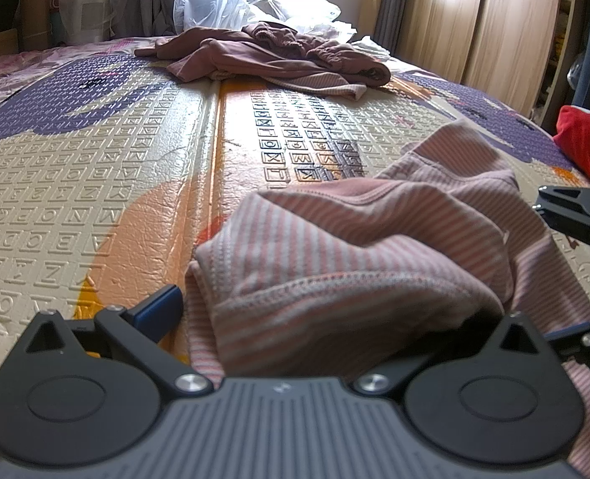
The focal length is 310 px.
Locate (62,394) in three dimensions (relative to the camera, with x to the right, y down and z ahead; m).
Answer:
(-0.049, 0.035, 0.046)

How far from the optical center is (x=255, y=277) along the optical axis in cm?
10.0

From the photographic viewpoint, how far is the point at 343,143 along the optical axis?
0.977ft

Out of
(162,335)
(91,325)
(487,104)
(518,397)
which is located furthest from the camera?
(487,104)

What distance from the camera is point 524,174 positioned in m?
0.331

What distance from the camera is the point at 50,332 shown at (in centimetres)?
7.0

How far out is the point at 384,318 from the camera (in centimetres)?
9.0

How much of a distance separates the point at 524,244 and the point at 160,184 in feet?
0.859

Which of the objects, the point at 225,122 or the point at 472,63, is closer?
the point at 225,122

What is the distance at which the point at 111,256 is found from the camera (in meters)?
0.152

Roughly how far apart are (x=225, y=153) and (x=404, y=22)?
78.47 inches

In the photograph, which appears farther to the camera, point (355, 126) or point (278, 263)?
point (355, 126)

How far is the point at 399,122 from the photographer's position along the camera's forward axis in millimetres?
373

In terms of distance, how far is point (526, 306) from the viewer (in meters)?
0.144

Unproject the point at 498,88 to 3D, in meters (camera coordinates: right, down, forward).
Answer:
(0.904, -0.638, 1.018)

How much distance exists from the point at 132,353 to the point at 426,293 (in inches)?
3.29

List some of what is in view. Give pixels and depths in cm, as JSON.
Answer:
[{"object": "crumpled mauve garment", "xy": [277, 56], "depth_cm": 45.0}, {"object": "mat", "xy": [72, 196], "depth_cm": 18.1}]

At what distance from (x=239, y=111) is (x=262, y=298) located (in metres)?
0.287
